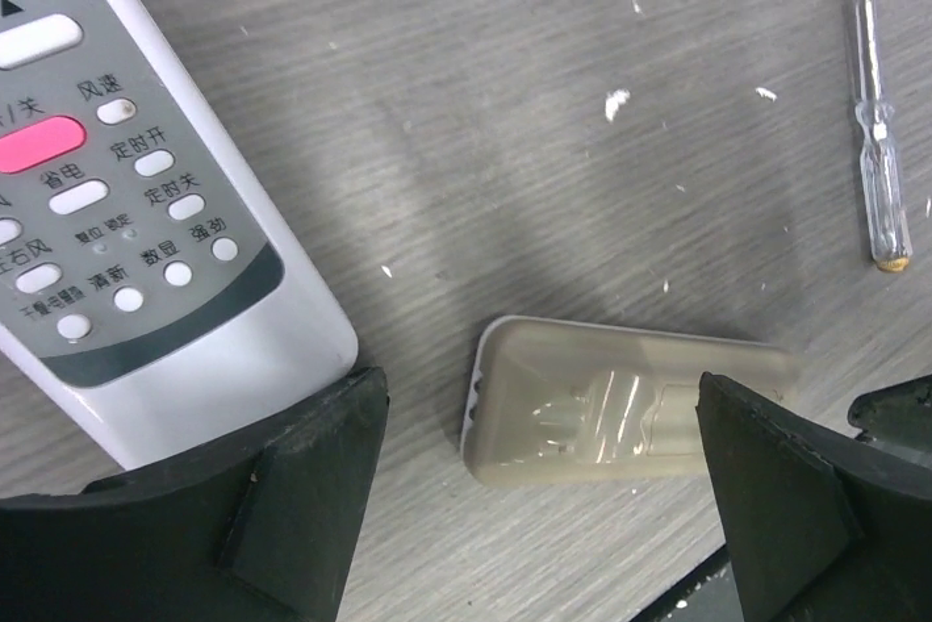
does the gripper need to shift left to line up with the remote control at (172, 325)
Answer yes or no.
Yes
